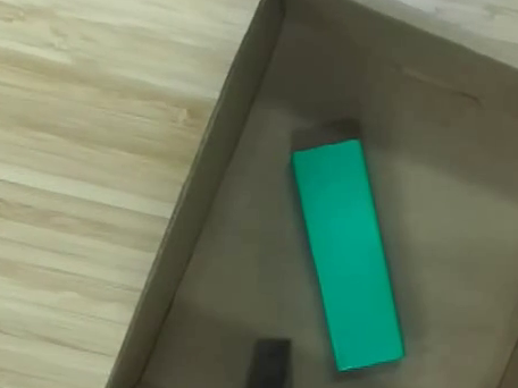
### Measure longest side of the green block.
At its longest, the green block measures roughly 3.5 inches.

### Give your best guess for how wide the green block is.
The green block is approximately 1.1 inches in width.

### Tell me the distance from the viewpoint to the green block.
The distance from the camera to the green block is 12.9 inches.

